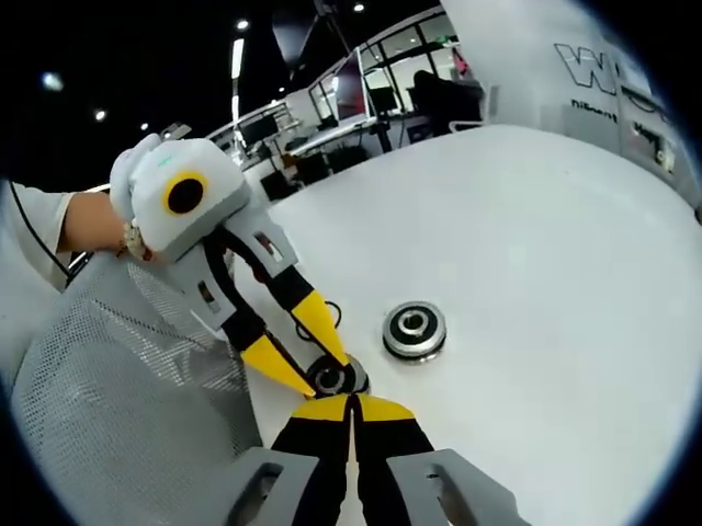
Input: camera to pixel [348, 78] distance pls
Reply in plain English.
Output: Approximately 54.6cm.
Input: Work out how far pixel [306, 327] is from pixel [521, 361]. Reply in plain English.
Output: 13.8cm or so.
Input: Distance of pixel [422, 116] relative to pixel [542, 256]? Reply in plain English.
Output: Looks like 198.7cm.
